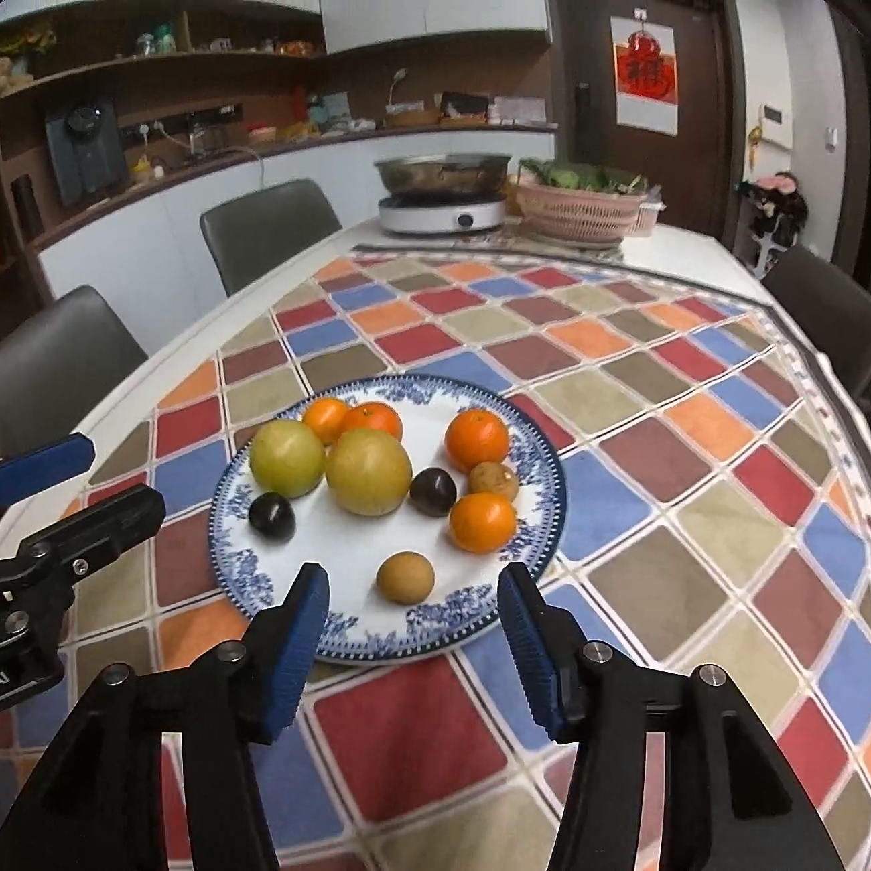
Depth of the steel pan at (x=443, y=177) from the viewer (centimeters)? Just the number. 57.1
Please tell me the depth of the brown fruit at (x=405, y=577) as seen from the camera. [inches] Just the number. 7.4
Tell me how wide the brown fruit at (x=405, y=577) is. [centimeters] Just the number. 2.7
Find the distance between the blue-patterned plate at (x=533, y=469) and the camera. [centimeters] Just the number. 24.1
